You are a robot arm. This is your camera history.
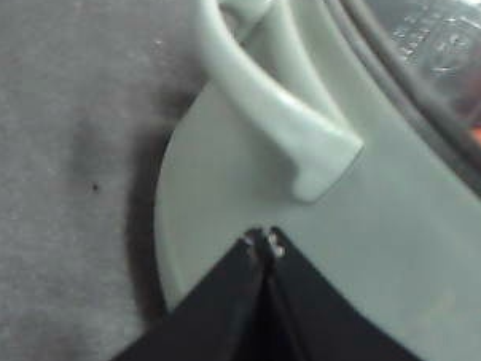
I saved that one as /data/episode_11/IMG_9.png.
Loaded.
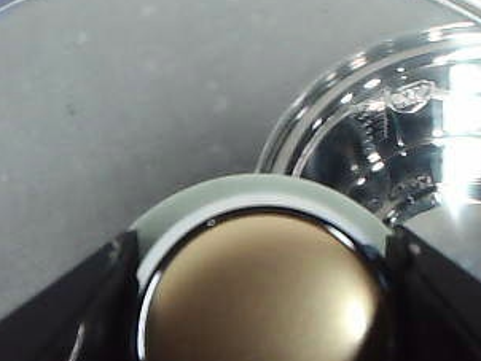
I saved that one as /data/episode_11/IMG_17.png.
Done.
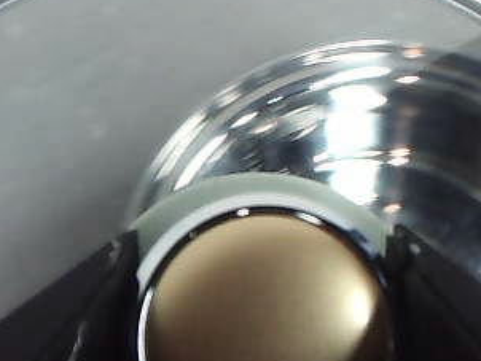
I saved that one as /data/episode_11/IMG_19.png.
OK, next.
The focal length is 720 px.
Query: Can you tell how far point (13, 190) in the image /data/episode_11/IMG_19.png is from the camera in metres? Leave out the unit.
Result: 0.169
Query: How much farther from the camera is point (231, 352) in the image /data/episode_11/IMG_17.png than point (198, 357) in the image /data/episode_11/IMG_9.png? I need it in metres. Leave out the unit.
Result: 0.021
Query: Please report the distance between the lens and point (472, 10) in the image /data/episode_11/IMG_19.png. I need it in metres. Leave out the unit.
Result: 0.180
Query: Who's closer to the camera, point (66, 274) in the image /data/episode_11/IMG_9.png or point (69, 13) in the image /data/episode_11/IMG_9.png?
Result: point (66, 274) in the image /data/episode_11/IMG_9.png
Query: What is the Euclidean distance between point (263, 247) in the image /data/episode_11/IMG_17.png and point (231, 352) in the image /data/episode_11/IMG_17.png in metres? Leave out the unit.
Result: 0.016
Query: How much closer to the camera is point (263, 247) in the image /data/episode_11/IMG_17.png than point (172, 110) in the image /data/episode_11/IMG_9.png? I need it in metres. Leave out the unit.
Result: 0.263
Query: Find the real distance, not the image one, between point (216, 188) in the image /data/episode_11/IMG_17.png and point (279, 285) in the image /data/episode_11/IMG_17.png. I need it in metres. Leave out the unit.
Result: 0.020
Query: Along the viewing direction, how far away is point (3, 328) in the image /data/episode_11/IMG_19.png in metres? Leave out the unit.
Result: 0.098
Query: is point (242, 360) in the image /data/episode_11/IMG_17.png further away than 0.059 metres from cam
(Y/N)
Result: Y
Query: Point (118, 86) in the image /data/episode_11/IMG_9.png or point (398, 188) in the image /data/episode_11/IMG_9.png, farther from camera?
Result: point (118, 86) in the image /data/episode_11/IMG_9.png
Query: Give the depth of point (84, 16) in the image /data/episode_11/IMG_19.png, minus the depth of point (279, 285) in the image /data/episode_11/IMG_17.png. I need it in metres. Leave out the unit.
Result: 0.071
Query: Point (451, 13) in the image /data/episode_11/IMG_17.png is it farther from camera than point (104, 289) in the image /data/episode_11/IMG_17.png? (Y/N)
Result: Y
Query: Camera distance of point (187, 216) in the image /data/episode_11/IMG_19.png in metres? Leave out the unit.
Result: 0.117
